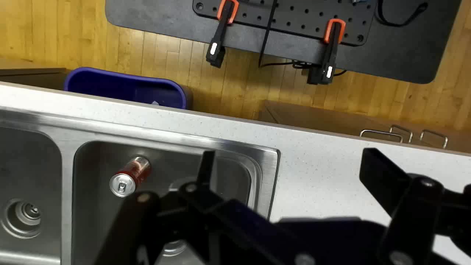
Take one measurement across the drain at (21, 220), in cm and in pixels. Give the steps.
Actual size ≈ 9.8 cm
Endpoints: (18, 237), (25, 201)
Apparent size = sqrt((25 - 18)^2 + (237 - 201)^2) = 37 px
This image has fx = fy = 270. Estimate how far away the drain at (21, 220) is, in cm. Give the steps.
Distance from the camera = focal length * actual size / apparent size = 270 * 9.8 / 37 = 71.5 cm
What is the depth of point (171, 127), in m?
0.517
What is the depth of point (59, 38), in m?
1.298
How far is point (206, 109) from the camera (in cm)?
137.6
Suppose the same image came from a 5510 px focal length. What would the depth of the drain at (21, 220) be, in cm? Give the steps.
Distance from the camera = focal length * actual size / apparent size = 5510 * 9.8 / 37 = 1459.4 cm
